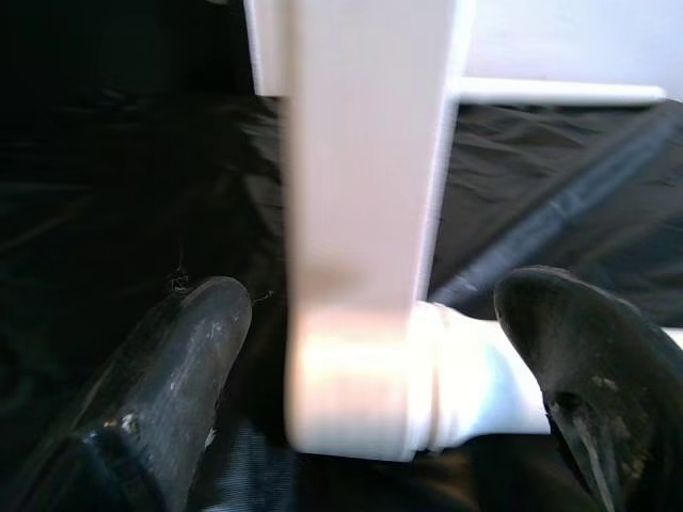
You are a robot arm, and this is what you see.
the depth at the round white peg seen at (480,389) in cm? Round it. Reply in plain English.
Its depth is about 13 cm.

Can you see whether the spot at pixel (349,105) or the spot at pixel (577,393) is farther from the camera? Reply in plain English.
The spot at pixel (349,105) is further.

Of the two, the spot at pixel (580,253) and the spot at pixel (601,162), which is closest to the camera? Reply in plain English.
The nearer one is the spot at pixel (580,253).

distance camera the spot at pixel (250,440)
Use cm. Round it. Reply in plain English.
About 13 cm.

How far back from the lens is the spot at pixel (243,225) in cm? Round it. Reply in plain English.
I'd estimate 30 cm.

